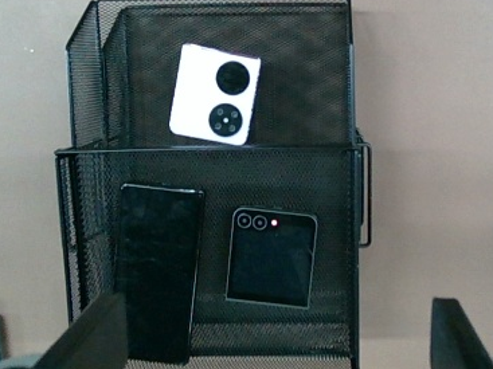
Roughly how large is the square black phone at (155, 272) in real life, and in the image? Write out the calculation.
Physical span ≈ 15.3 cm
Edges: (148, 360), (163, 187)
Span in the image = √((163 - 148)² + (360 - 187)²) = 174 px
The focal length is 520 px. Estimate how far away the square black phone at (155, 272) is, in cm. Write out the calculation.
Depth = focal length · physical span / span in the image = 520 · 15.3 / 174 = 45.7 cm
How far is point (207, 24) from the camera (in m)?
0.563
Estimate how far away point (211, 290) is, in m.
0.556
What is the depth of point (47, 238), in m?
0.585
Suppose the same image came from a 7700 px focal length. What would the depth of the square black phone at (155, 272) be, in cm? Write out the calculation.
Depth = focal length · physical span / span in the image = 7700 · 15.3 / 174 = 677.1 cm
